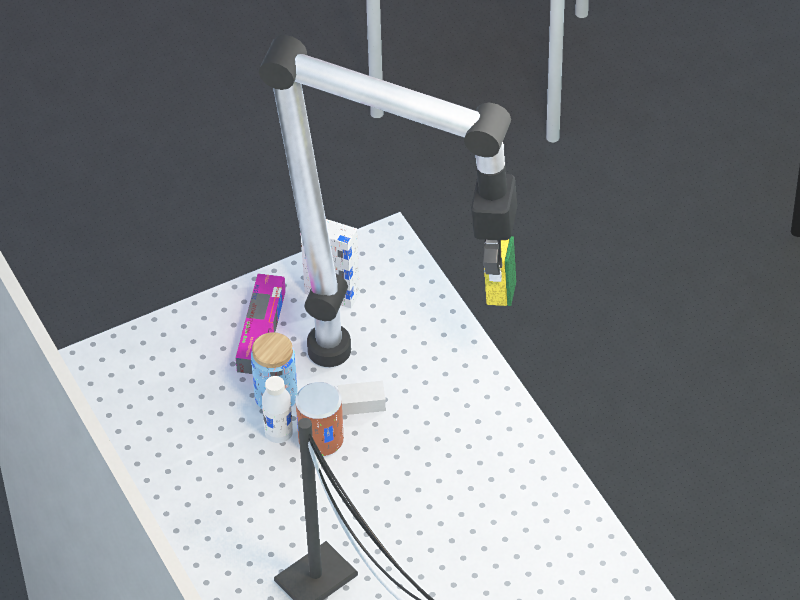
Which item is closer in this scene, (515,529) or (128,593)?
(128,593)

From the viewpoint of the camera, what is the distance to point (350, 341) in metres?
4.67

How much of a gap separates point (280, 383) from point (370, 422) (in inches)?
7.51

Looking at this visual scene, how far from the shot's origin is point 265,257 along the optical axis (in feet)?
18.85

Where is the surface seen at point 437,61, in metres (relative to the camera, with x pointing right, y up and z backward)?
(0.081, 0.517, -6.098)

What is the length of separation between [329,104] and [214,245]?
458 millimetres

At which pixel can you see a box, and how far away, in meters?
[260, 316], 4.698 meters

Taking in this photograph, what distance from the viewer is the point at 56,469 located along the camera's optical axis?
4.33 m

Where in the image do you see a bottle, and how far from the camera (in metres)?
(277, 411), 4.513 metres

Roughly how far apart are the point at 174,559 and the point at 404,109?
31.25 inches

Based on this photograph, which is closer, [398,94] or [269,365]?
[398,94]

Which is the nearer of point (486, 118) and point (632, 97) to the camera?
point (486, 118)

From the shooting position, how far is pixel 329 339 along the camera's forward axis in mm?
4640

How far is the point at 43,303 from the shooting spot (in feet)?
18.63

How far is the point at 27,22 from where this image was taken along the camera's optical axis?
6.20 m

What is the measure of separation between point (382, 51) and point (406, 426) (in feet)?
5.58

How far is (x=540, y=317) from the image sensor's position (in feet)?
18.48

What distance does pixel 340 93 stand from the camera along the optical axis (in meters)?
4.18

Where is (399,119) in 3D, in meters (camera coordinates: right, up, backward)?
(-0.001, 0.384, -5.989)
